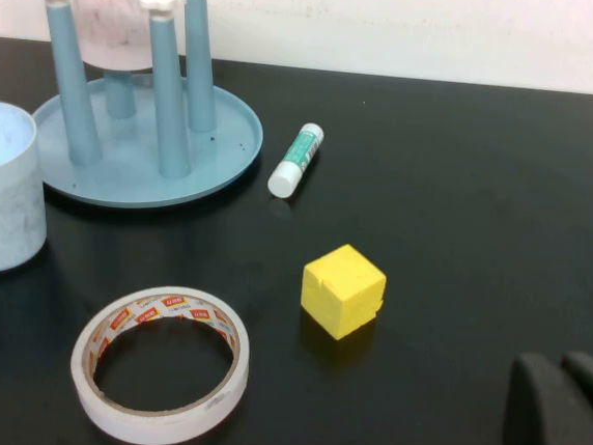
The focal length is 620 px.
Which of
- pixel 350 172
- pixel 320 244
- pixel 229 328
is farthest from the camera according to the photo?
pixel 350 172

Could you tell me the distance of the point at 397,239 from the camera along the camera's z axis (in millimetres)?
496

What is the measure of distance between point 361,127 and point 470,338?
0.27 m

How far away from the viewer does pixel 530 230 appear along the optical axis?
0.52 m

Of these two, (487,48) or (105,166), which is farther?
(487,48)

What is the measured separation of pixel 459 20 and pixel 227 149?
12.52 inches

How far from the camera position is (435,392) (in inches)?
15.19

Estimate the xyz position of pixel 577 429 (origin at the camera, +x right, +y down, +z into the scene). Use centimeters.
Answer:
(3.8, 2.8, 8.6)

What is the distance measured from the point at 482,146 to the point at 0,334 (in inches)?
17.77

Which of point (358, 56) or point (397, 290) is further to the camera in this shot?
point (358, 56)

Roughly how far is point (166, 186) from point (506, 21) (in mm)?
429

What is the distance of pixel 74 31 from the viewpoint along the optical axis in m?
0.46

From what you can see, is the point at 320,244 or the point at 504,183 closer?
the point at 320,244

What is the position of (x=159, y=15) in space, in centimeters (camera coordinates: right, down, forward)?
(-9.6, -14.5, 44.0)

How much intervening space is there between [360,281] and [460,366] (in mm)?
86

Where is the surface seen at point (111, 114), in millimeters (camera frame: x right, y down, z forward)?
(-173, -101, 589)

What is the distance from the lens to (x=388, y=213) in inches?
20.46

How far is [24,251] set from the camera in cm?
43.0

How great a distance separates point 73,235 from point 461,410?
296 millimetres

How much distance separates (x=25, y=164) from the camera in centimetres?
39.0

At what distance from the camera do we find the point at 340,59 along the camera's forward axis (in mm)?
731

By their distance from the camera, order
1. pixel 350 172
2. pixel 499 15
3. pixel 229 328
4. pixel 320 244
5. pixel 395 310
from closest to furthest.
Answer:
pixel 229 328, pixel 395 310, pixel 320 244, pixel 350 172, pixel 499 15

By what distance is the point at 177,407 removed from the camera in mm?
362
